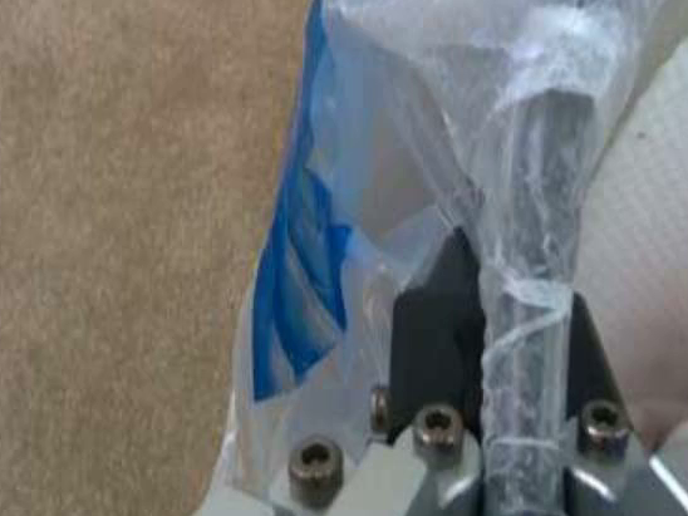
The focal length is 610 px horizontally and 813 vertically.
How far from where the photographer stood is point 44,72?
21.18 inches

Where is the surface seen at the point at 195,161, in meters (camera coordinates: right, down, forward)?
(-0.118, -0.059, 0.517)

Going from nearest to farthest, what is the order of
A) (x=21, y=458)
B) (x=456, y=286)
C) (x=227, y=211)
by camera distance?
(x=456, y=286) → (x=21, y=458) → (x=227, y=211)

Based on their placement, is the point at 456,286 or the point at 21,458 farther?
the point at 21,458

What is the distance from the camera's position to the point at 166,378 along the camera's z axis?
1.385 feet

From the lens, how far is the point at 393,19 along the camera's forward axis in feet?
0.362

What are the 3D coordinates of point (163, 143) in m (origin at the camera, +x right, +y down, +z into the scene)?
(-0.143, -0.070, 0.522)

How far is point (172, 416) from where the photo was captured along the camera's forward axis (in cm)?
41.0

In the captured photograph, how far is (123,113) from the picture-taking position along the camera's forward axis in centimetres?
53.1

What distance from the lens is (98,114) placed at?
0.526 metres

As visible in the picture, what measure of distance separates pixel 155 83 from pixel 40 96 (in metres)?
0.086

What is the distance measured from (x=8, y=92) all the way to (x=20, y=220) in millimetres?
102

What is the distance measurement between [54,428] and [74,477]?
0.028 meters

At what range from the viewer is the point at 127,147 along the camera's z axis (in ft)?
1.684

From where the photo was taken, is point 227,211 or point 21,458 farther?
point 227,211

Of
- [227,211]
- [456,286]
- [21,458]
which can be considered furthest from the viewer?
[227,211]

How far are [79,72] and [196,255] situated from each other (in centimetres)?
17.4

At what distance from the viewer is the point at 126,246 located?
0.468m

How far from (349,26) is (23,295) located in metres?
0.385

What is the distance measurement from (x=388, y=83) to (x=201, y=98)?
1.516 ft

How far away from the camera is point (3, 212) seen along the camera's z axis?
467 millimetres

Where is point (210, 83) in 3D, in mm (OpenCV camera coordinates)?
(-115, -116, 565)
